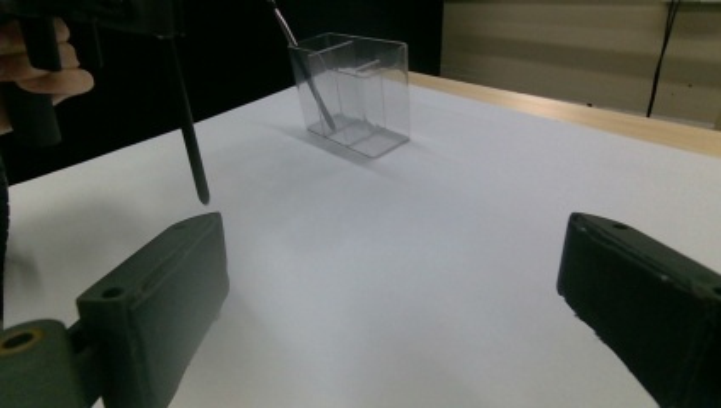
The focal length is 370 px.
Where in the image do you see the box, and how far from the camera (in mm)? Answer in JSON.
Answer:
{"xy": [357, 89], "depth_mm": 341}

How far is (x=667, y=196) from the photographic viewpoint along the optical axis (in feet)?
0.915

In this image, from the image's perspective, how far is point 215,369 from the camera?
0.684ft

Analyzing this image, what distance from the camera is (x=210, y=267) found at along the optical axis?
81 mm

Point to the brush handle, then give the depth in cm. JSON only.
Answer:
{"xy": [187, 128], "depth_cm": 22.8}

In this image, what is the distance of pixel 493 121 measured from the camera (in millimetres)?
415

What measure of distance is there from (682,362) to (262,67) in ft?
3.087

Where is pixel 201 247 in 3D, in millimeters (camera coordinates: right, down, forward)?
(-33, 9, 78)

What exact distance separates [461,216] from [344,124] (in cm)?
16.3

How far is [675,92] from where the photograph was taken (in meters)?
1.172

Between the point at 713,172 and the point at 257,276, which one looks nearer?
the point at 257,276

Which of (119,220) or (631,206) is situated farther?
(119,220)

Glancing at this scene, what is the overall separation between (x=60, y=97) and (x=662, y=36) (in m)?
1.500

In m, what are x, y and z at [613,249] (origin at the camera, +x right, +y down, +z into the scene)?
(0.051, 0.009, 0.074)

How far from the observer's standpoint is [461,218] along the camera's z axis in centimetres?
28.9

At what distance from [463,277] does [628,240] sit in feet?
0.563

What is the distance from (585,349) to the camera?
0.192 metres

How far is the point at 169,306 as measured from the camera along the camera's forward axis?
6.6 centimetres

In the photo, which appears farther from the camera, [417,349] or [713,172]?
[713,172]
